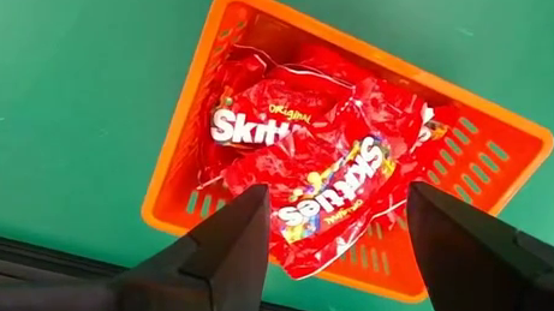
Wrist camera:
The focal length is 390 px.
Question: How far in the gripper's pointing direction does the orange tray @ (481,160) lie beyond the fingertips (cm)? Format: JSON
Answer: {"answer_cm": 8.0}

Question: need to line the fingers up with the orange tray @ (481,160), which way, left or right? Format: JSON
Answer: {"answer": "right"}

